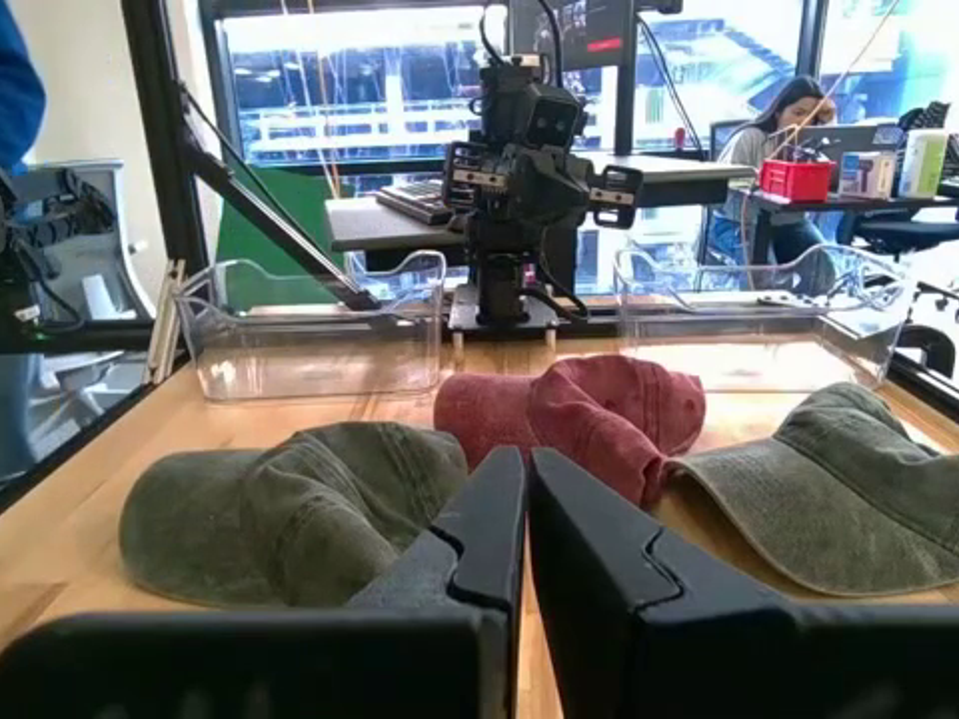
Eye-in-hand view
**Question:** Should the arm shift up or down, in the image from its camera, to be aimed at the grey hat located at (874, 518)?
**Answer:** In the wrist camera image, pointing straight at the grey hat located at (874, 518) requires the gripper to move down.

